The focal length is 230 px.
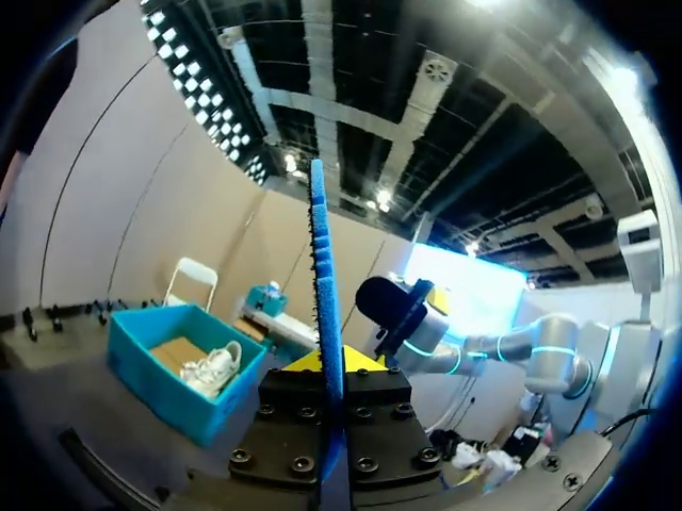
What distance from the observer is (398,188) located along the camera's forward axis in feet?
20.06

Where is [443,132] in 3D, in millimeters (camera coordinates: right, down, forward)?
(2200, -2685, 3777)

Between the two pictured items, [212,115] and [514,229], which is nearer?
[212,115]

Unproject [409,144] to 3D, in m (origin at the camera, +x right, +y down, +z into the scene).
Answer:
(1.610, -2.640, 4.426)

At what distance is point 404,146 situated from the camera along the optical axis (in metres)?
4.55

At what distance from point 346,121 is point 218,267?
13.461ft

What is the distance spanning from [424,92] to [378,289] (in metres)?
4.49

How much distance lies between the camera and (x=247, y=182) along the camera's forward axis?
2495 mm

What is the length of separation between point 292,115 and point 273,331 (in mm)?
5268

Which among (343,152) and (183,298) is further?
(343,152)

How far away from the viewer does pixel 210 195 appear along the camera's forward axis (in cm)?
207.7

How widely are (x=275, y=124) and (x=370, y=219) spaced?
405.2 cm

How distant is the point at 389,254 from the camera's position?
229.1 centimetres

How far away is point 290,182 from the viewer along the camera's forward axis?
6.71 meters

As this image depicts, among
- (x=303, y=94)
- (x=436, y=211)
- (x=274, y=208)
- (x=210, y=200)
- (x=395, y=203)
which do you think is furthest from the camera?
(x=395, y=203)

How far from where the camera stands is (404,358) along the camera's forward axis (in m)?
0.48

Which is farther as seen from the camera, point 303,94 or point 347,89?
point 303,94

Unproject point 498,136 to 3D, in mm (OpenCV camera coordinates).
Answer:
(3169, -2467, 3118)

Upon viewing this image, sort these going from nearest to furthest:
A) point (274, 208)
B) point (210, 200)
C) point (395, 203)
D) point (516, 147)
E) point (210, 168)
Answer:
point (210, 168) < point (210, 200) < point (274, 208) < point (516, 147) < point (395, 203)

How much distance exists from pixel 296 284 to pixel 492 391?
8.628ft

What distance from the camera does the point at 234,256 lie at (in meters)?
2.57

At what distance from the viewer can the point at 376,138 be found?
4719 millimetres

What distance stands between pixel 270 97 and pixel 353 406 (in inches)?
233.43
